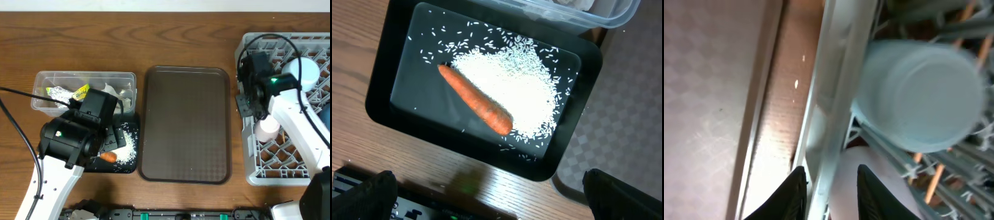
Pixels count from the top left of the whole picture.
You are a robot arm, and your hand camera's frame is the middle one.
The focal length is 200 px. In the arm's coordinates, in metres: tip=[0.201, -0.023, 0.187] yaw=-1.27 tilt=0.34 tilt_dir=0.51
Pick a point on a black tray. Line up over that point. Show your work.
Black tray: at (390, 80)
Going straight down, the gripper lands at: (497, 119)
Offset right in the image ≈ -0.159 m
Offset up in the image ≈ 0.052 m
Image right, in the arm's axes = (cos(yaw), sin(yaw)) = (cos(-1.27), sin(-1.27)) = (0.296, -0.955)
Image up, in the arm's axes = (-sin(yaw), cos(yaw)) = (0.955, 0.296)
Move = offset right × image right + offset up × image up = -0.159 × (0.296, -0.955) + 0.052 × (0.955, 0.296) = (0.003, 0.167) m
Goal = tip + move = (0.201, -0.023) + (0.003, 0.167) = (0.204, 0.144) m
Distance to move = √(0.003² + 0.167²) = 0.167 m
Already lined up (within 0.02 m)? 0.167 ≥ 0.02, so no
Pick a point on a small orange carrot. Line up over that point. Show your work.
Small orange carrot: at (475, 106)
Going straight down, the gripper lands at: (497, 119)
Offset right in the image ≈ -0.029 m
Offset up in the image ≈ 0.016 m
Image right, in the arm's axes = (cos(yaw), sin(yaw)) = (cos(-1.27), sin(-1.27)) = (0.296, -0.955)
Image up, in the arm's axes = (-sin(yaw), cos(yaw)) = (0.955, 0.296)
Move = offset right × image right + offset up × image up = -0.029 × (0.296, -0.955) + 0.016 × (0.955, 0.296) = (0.007, 0.032) m
Goal = tip + move = (0.201, -0.023) + (0.007, 0.032) = (0.208, 0.009) m
Distance to move = √(0.007² + 0.032²) = 0.033 m
Already lined up (within 0.02 m)? 0.033 ≥ 0.02, so no
